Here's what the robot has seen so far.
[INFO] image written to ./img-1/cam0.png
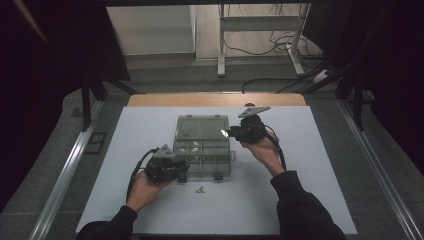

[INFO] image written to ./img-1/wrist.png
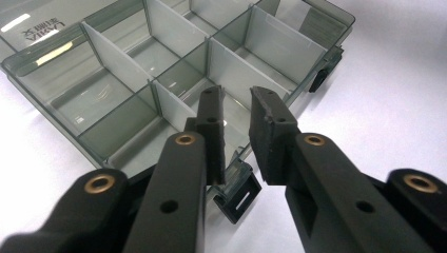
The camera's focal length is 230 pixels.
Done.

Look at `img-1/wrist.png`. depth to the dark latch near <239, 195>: 12.7 centimeters
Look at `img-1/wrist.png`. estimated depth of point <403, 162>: 17.1 centimeters
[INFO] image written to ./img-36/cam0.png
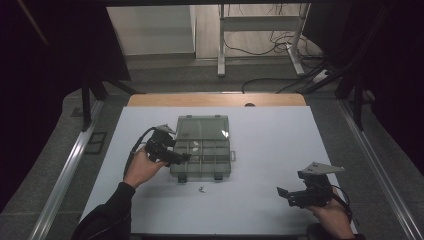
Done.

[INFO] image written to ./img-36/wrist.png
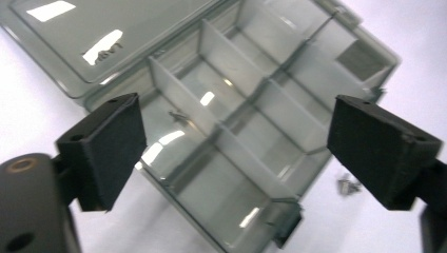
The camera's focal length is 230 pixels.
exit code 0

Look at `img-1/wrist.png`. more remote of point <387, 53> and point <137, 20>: Point <387, 53>
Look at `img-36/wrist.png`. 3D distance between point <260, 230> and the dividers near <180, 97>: 11.0 centimeters
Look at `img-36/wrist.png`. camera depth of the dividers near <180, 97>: 15.8 centimeters
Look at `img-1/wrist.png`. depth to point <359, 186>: 5.4 centimeters
